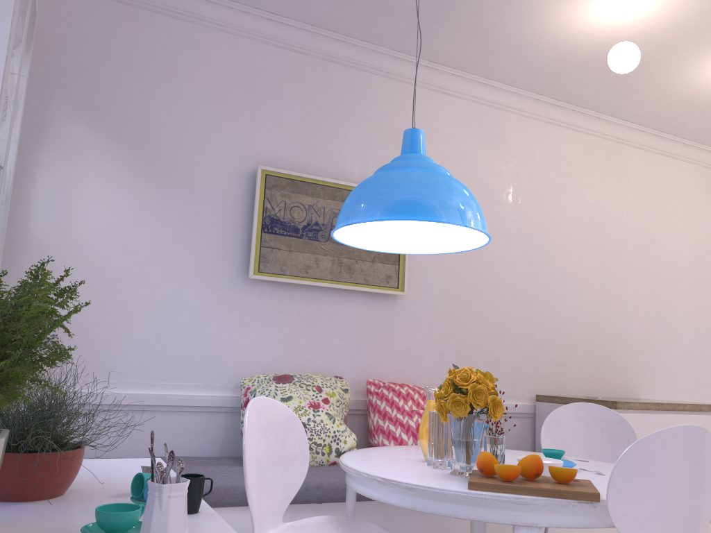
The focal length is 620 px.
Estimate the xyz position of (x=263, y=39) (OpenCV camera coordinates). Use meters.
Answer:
(-0.53, -1.31, 3.56)

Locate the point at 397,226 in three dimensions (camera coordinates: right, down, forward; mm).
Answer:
(167, -159, 2454)

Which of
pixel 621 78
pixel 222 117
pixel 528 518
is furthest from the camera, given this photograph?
pixel 621 78

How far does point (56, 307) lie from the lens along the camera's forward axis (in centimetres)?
292

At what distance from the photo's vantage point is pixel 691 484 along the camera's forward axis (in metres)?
1.65

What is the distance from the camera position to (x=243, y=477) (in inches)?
100

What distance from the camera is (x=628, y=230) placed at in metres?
4.70

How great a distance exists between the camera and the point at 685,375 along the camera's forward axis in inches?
188

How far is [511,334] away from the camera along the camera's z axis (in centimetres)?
408

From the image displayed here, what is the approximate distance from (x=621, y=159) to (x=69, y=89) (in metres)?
3.86

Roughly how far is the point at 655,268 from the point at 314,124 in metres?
2.94

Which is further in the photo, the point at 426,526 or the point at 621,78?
the point at 621,78

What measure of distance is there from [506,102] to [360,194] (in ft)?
8.65

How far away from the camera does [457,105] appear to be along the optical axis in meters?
4.12

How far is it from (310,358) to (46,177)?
1629 millimetres

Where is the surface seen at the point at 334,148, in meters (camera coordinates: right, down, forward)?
(-0.13, -0.70, 3.68)

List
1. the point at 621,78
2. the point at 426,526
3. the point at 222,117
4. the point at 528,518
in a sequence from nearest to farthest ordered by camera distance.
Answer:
1. the point at 528,518
2. the point at 426,526
3. the point at 222,117
4. the point at 621,78

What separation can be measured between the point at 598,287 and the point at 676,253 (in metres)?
0.93

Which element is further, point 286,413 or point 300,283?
point 300,283

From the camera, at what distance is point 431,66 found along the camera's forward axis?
3994 millimetres

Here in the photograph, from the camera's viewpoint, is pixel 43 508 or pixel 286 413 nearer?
pixel 43 508

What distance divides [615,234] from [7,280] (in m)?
3.99

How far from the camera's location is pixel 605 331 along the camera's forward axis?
4.45 meters
